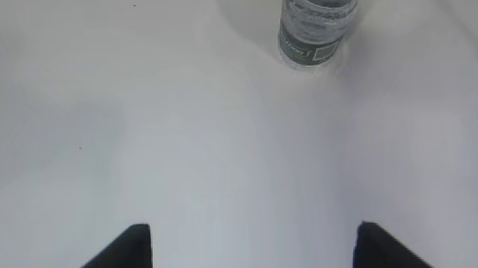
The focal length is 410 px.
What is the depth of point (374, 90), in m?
0.424
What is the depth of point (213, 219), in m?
0.412
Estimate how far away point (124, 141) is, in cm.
42.8
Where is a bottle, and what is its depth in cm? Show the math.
Pixel: (319, 7)
Edge pixels: (282, 6), (355, 15)
Apparent size = sqrt((355 - 282)**2 + (15 - 6)**2) = 74 px
True size ~ 5.8 cm
Distance from the camera = focal length * true size / apparent size = 410 * 5.8 / 74 = 32.1 cm
